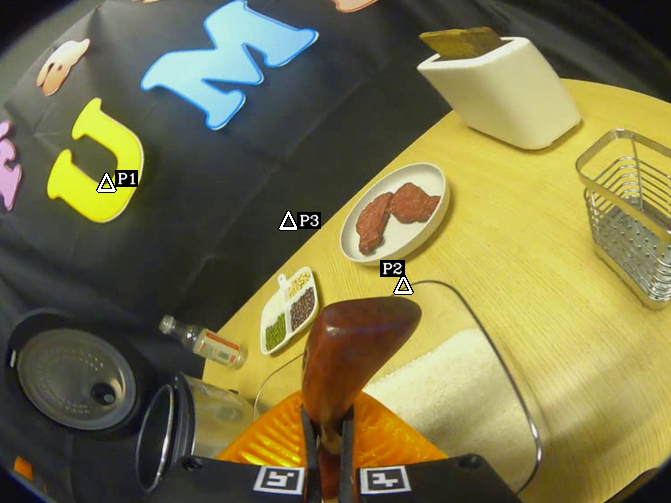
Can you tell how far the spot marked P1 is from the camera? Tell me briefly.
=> 571 mm, roughly.
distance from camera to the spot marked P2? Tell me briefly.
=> 347 mm or so.
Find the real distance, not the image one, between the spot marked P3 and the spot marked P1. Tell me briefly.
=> Close to 543 mm.
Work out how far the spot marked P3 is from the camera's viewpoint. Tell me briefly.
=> Somewhere near 707 mm.
